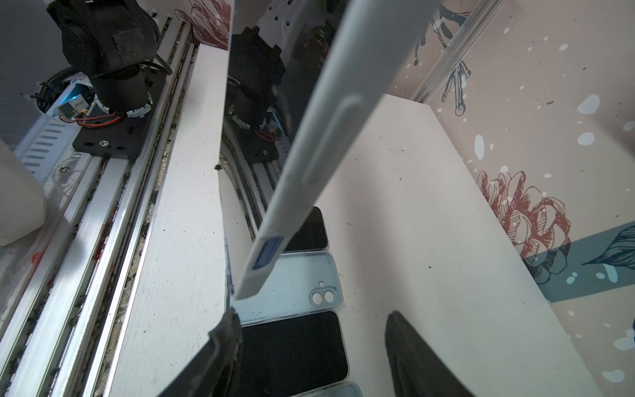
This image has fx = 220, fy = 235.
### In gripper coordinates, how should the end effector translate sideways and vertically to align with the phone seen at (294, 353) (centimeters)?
Left 2 centimeters and down 18 centimeters

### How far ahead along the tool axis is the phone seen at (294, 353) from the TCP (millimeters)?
92 millimeters

